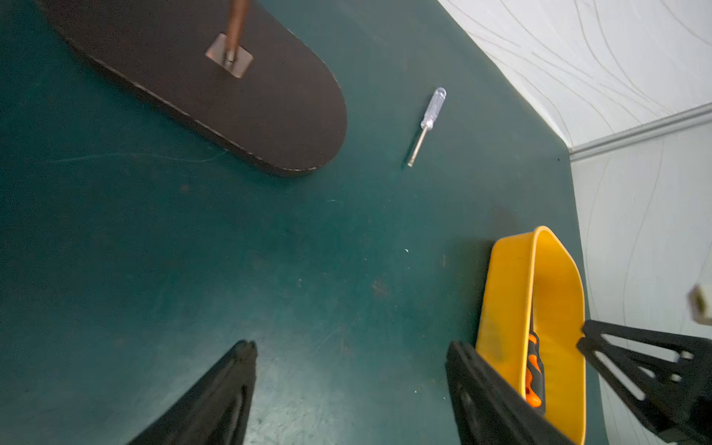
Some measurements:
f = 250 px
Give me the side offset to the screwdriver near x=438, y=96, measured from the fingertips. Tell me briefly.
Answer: Estimate: 12.1 cm right.
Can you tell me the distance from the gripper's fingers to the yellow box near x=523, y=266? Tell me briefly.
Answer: The fingertips are 30.8 cm from the yellow box.
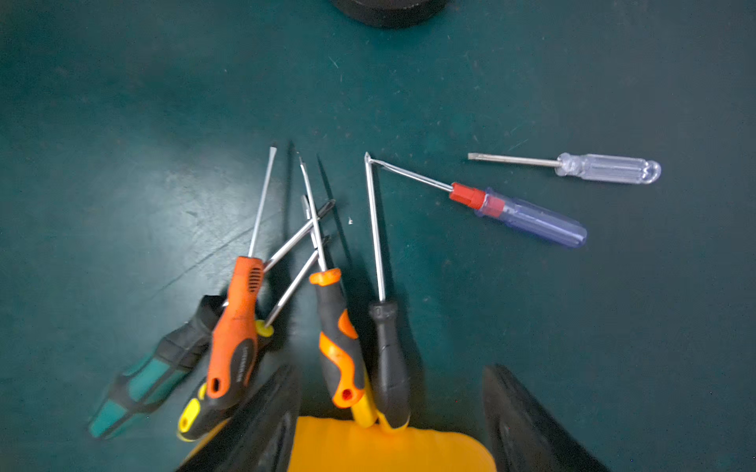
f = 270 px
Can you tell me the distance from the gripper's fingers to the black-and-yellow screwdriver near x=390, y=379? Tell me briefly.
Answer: The fingertips are 10.1 cm from the black-and-yellow screwdriver near x=390, y=379.
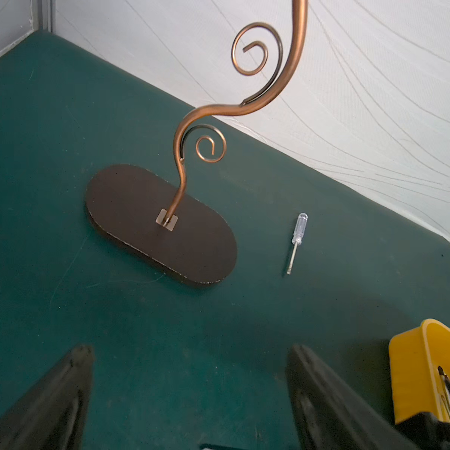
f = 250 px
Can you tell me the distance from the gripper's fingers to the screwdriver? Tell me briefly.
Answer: The fingertips are 41.1 cm from the screwdriver.
